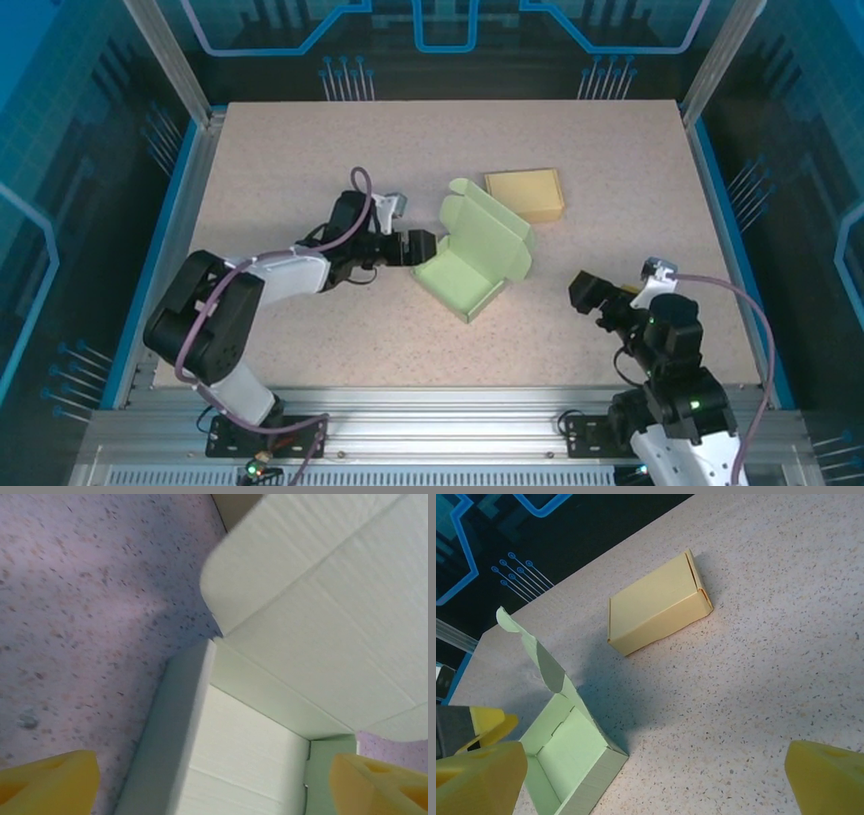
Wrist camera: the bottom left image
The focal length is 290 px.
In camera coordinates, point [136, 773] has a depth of 14.0 cm.
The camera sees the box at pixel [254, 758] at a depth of 20.0 cm.
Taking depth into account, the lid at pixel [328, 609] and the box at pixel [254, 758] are 11.9 cm apart.
